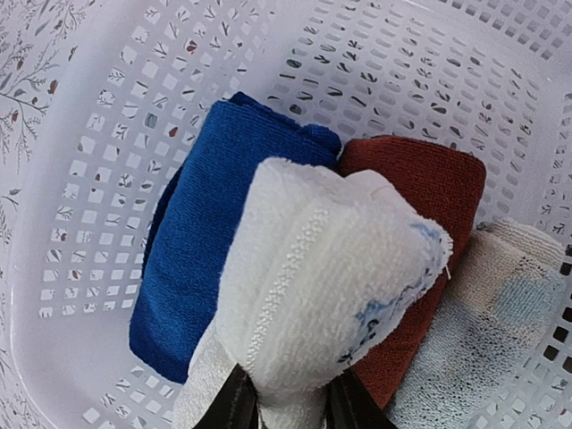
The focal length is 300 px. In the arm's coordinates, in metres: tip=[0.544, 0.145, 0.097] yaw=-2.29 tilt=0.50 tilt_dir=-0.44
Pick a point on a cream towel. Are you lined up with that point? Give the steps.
Cream towel: pixel (493, 316)
Where the gripper would land: (291, 367)
Error right in the picture ≈ 0.081 m
Error up in the picture ≈ 0.009 m
Picture right, in the arm's axes = (cos(yaw), sin(yaw)) = (cos(-2.29), sin(-2.29)) = (-0.659, -0.752)
Picture up, in the arm's axes = (-sin(yaw), cos(yaw)) = (0.752, -0.659)
Move = error right × picture right + error up × picture up = 0.081 × (-0.659, -0.752) + 0.009 × (0.752, -0.659) = (-0.047, -0.067) m
Target = tip + move = (0.544, 0.145) + (-0.047, -0.067) = (0.497, 0.078) m
Distance to move = √((-0.047)² + (-0.067)²) = 0.082 m
Lined up (within 0.02 m)? 0.082 ≥ 0.02, so no
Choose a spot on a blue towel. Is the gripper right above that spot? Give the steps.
Blue towel: pixel (199, 209)
Where the gripper would land: (291, 367)
Error right in the picture ≈ -0.044 m
Error up in the picture ≈ 0.056 m
Picture right, in the arm's axes = (cos(yaw), sin(yaw)) = (cos(-2.29), sin(-2.29)) = (-0.659, -0.752)
Picture up, in the arm's axes = (-sin(yaw), cos(yaw)) = (0.752, -0.659)
Move = error right × picture right + error up × picture up = -0.044 × (-0.659, -0.752) + 0.056 × (0.752, -0.659) = (0.071, -0.004) m
Target = tip + move = (0.544, 0.145) + (0.071, -0.004) = (0.615, 0.141) m
Distance to move = √(0.071² + (-0.004)²) = 0.071 m
Lined up (within 0.02 m)? 0.071 ≥ 0.02, so no
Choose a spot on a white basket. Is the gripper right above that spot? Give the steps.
White basket: pixel (372, 67)
Where the gripper would land: (291, 367)
Error right in the picture ≈ 0.044 m
Error up in the picture ≈ 0.145 m
Picture right, in the arm's axes = (cos(yaw), sin(yaw)) = (cos(-2.29), sin(-2.29)) = (-0.659, -0.752)
Picture up, in the arm's axes = (-sin(yaw), cos(yaw)) = (0.752, -0.659)
Move = error right × picture right + error up × picture up = 0.044 × (-0.659, -0.752) + 0.145 × (0.752, -0.659) = (0.080, -0.129) m
Target = tip + move = (0.544, 0.145) + (0.080, -0.129) = (0.624, 0.016) m
Distance to move = √(0.080² + (-0.129)²) = 0.152 m
Lined up (within 0.02 m)? 0.152 ≥ 0.02, so no
